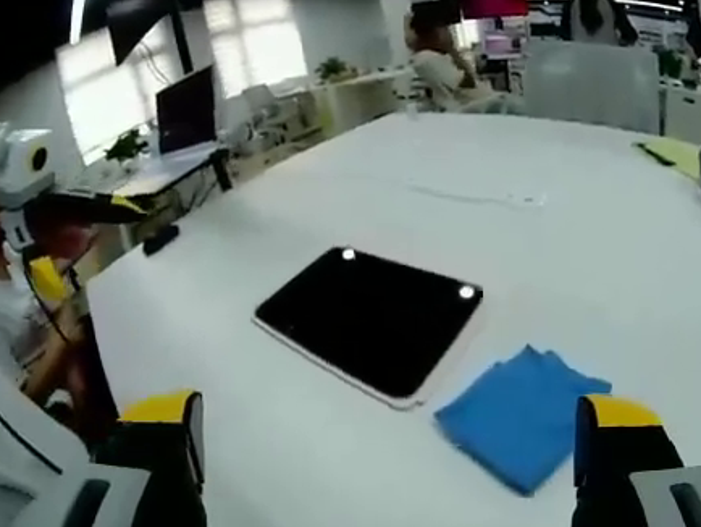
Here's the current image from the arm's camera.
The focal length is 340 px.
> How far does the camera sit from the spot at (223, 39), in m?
~4.113 metres
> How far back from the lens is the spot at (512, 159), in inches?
~24.8 inches
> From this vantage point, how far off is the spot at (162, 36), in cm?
~350.9 centimetres
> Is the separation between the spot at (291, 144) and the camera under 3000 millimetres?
no
